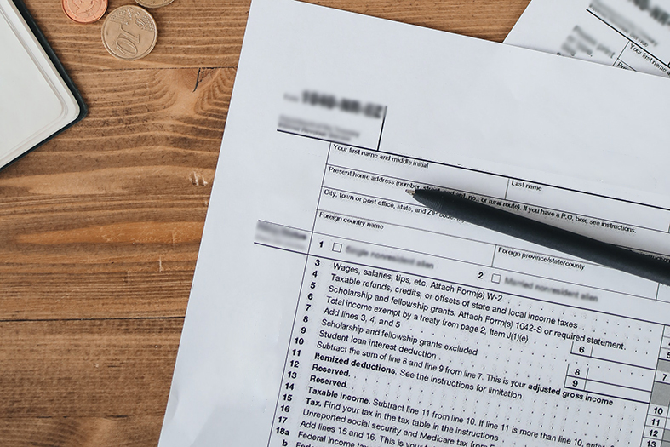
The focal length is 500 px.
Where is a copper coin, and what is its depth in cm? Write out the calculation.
Position in the image: (129, 32)
Opposite edges: (102, 31), (157, 35)
Span in the image = sqrt((157 - 102)^2 + (35 - 31)^2) = 55 px
Physical span: about 2.0 cm
Depth = focal length * physical span / span in the image = 500 * 2.0 / 55 = 18.2 cm
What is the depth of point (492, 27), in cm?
18.0
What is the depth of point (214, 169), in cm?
17.9
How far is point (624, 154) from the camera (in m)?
0.179
